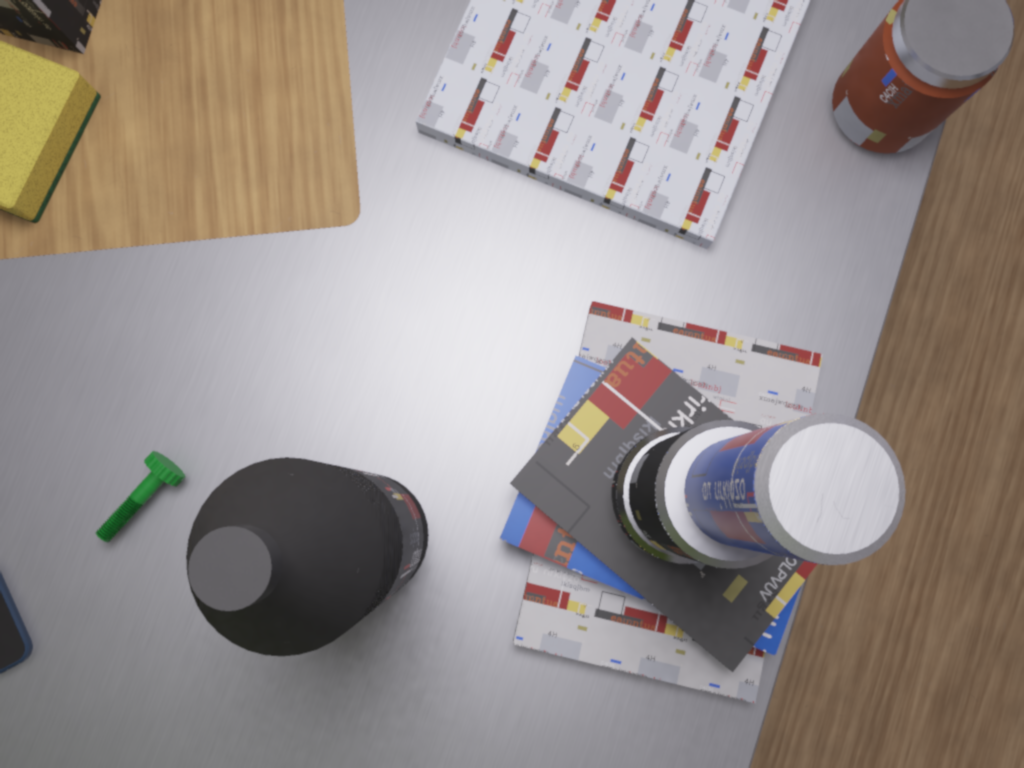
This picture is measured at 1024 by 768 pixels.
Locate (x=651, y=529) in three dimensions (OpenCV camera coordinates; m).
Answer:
(0.077, 0.080, 0.490)

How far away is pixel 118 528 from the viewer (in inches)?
24.09

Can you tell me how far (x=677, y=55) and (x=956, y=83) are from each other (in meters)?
0.192

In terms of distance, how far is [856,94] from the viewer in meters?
0.624

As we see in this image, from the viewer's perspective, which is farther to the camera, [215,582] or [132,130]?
[132,130]

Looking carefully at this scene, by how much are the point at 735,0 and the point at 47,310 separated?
0.556m

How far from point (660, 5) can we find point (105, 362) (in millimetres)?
485

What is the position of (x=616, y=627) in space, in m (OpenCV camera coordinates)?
(0.071, 0.165, 0.602)

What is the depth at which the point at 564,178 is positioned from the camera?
0.641 meters

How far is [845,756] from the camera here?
3.980ft

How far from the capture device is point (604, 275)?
2.146 ft

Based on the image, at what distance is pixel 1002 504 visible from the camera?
1259 mm

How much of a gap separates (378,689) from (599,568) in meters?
0.177

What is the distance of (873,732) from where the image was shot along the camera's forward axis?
1.217 metres

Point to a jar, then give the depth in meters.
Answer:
(920, 69), 0.557 meters

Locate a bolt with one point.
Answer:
(142, 493)

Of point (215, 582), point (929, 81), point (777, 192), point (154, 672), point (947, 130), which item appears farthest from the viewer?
point (947, 130)

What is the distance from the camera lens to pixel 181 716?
61.2cm
